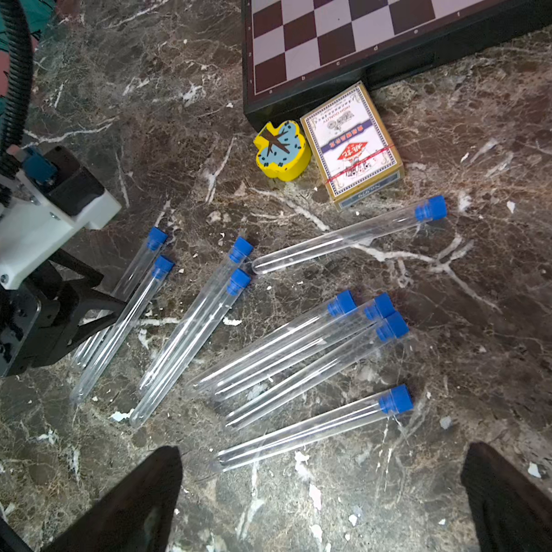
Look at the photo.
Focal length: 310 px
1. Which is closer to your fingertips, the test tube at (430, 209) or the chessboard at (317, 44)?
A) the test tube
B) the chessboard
A
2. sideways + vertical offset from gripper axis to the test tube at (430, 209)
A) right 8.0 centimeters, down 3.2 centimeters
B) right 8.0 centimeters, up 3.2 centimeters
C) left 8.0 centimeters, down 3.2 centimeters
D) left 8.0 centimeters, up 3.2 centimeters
B
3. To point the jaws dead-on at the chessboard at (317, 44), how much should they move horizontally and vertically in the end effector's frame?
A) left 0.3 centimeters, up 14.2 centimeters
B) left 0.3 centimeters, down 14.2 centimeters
A
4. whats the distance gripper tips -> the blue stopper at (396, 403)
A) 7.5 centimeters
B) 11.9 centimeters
B
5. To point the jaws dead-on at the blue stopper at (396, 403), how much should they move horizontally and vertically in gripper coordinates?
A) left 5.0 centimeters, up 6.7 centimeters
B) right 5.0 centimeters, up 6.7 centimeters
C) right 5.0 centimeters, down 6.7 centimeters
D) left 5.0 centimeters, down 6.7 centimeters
C
